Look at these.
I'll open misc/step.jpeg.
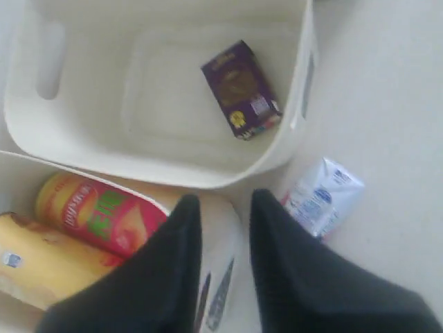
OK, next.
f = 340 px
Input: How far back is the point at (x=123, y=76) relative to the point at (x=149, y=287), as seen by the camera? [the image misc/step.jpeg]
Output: 13.3 inches.
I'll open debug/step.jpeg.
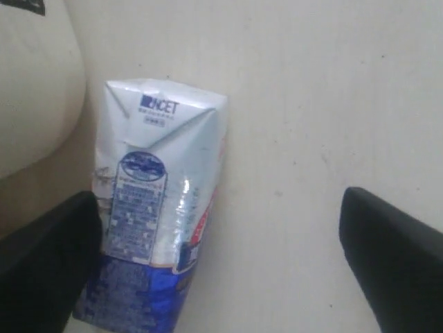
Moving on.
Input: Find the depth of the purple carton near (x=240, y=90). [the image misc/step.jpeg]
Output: 12.8 inches.
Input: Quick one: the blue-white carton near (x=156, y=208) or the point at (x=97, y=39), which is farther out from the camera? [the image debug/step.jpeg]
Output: The point at (x=97, y=39).
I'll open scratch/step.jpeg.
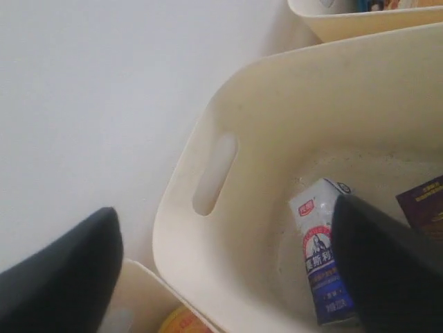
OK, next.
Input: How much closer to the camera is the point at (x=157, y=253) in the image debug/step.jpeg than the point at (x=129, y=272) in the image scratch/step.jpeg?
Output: 5.8 inches.
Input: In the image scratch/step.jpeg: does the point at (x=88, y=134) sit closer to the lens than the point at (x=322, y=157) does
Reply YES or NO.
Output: YES.
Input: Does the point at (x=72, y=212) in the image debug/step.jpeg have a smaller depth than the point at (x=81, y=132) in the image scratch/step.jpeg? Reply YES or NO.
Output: YES.
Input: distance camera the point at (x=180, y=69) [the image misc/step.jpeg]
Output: 15.5 inches.
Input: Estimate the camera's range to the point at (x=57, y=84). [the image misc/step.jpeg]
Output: 13.7 inches.
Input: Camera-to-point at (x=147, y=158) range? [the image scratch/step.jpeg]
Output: 11.3 inches.
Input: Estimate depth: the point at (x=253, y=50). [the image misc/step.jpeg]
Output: 13.9 inches.
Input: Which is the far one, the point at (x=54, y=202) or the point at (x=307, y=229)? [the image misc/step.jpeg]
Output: The point at (x=54, y=202).
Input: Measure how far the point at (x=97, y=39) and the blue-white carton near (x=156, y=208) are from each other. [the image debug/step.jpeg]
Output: 4.0 inches.
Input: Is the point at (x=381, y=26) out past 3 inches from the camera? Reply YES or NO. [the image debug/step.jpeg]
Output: YES.
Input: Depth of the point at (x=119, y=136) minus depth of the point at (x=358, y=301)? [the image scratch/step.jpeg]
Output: 7.1 inches.
